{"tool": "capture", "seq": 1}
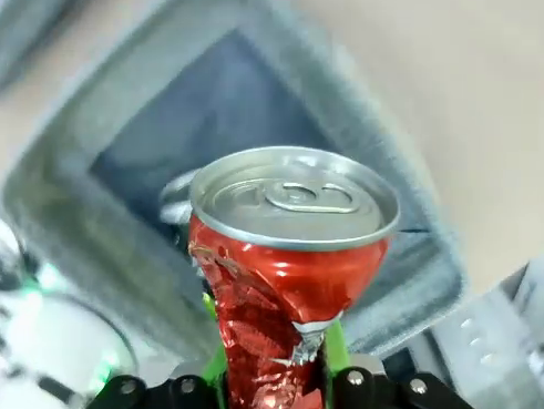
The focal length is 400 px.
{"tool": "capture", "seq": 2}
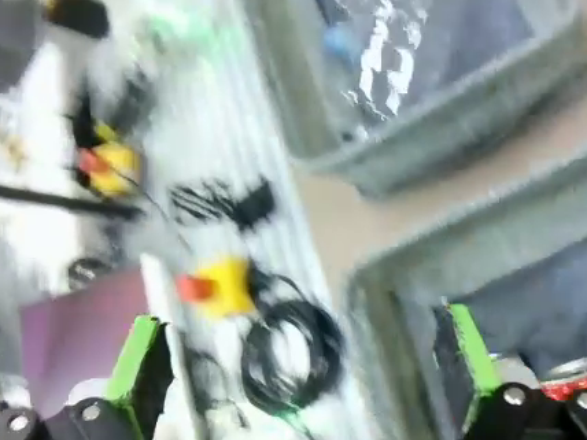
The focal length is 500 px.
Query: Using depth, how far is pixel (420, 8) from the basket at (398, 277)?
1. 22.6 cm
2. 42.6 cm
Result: 1. 22.6 cm
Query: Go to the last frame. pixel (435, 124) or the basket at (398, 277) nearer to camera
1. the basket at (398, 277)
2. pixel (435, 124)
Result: 2. pixel (435, 124)
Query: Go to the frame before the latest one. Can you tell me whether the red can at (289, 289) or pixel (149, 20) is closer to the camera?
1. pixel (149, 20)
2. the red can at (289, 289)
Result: 2. the red can at (289, 289)
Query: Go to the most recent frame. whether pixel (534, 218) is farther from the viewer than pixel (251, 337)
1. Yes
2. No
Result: 2. No
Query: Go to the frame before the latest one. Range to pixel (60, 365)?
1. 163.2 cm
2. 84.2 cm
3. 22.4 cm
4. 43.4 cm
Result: 4. 43.4 cm
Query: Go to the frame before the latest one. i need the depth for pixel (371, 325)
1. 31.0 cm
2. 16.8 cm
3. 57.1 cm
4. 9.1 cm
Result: 1. 31.0 cm
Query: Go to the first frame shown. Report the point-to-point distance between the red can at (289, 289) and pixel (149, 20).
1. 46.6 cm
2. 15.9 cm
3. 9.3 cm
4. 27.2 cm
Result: 2. 15.9 cm
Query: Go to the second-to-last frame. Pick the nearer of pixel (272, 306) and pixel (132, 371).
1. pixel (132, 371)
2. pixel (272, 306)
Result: 2. pixel (272, 306)
